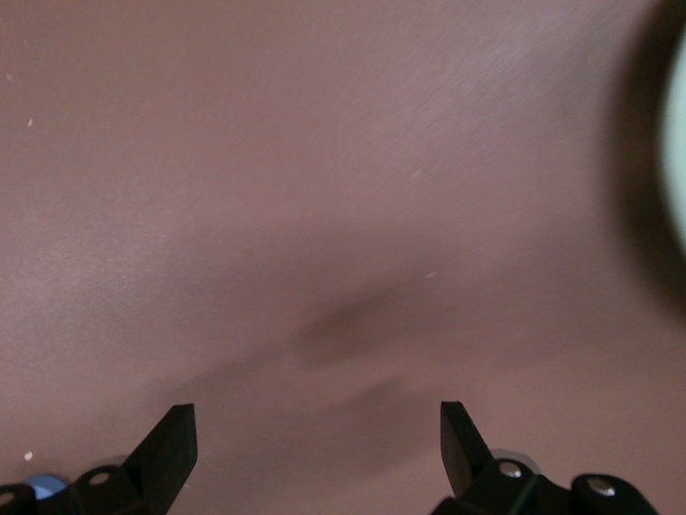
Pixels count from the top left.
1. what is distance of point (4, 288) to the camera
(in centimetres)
20.1
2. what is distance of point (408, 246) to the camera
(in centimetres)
18.7
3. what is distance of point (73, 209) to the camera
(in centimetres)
19.3
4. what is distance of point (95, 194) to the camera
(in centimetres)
19.1
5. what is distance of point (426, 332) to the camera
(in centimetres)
19.3
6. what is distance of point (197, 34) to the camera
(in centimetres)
17.7
